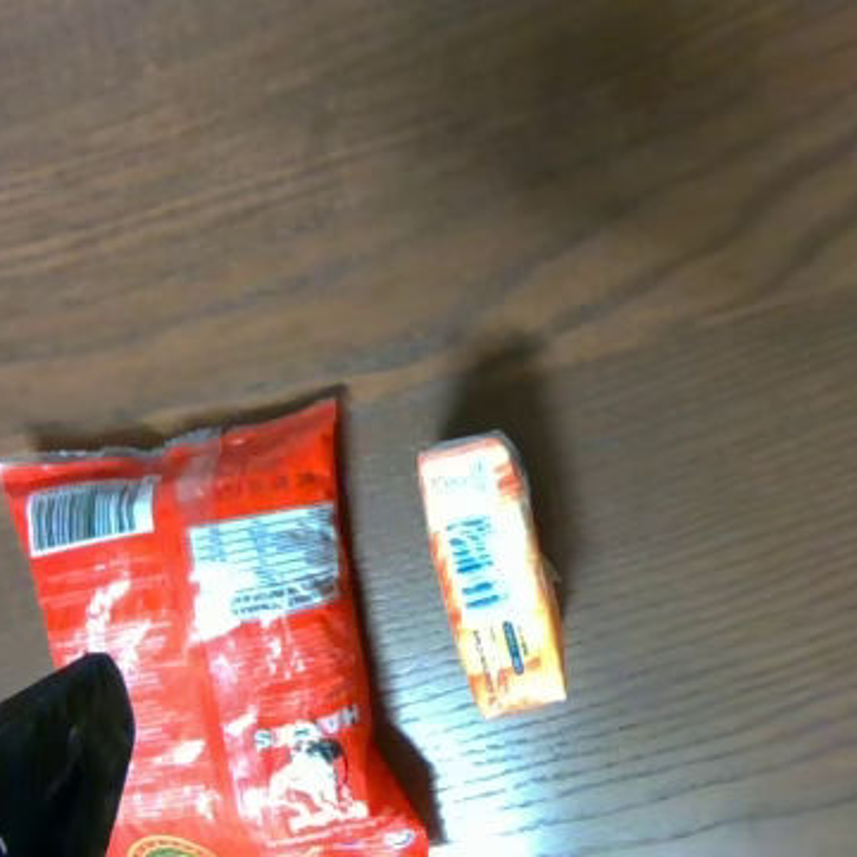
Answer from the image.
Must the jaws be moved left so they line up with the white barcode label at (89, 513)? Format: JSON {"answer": true}
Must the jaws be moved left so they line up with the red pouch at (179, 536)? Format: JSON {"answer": true}
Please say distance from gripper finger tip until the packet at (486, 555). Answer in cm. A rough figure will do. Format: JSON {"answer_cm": 11}
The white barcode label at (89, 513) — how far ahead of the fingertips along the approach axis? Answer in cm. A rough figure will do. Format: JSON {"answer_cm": 13}
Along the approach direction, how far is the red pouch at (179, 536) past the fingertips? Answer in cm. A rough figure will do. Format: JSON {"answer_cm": 12}
